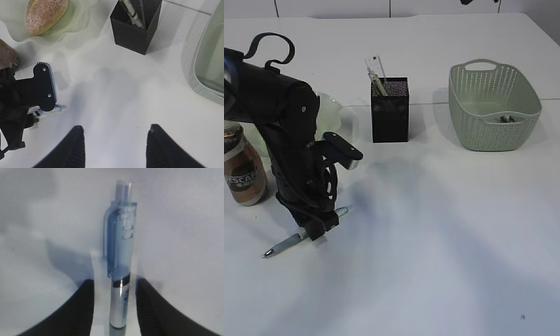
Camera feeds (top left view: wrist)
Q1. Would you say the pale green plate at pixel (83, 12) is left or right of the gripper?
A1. Left for the pale green plate at pixel (83, 12).

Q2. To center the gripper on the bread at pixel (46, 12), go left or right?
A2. My answer: left.

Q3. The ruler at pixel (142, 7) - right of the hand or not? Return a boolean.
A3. true

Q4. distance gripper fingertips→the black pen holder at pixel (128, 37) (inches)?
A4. The fingertips are 13.2 in from the black pen holder at pixel (128, 37).

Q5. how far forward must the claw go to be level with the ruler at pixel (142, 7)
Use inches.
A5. 13.8 in forward.

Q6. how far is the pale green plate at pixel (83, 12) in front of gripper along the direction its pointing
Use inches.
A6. That'd be 17.5 in.

